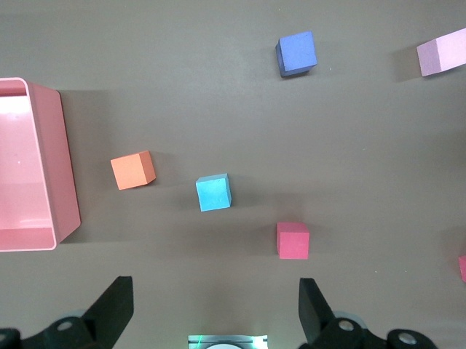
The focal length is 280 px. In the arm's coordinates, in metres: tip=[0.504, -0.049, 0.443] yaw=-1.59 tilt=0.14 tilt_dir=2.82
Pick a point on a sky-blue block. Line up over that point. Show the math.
Sky-blue block: pixel (214, 194)
Spot straight below the gripper: (239, 161)
Error right in the image ~ -0.047 m
Error up in the image ~ -0.055 m
Image right, in the arm's axes = (cos(yaw), sin(yaw)) = (cos(-1.59), sin(-1.59)) = (-0.019, -1.000)
Image up, in the arm's axes = (-sin(yaw), cos(yaw)) = (1.000, -0.019)
Move = error right * image right + error up * image up = -0.047 * (-0.019, -1.000) + (-0.055) * (1.000, -0.019) = (-0.054, 0.048) m
Target = tip + move = (0.504, -0.049) + (-0.054, 0.048) = (0.450, -0.001) m
Length of the move = sqrt((-0.054)**2 + 0.048**2) = 0.072 m
Already lined up (within 0.02 m)? 0.072 >= 0.02, so no
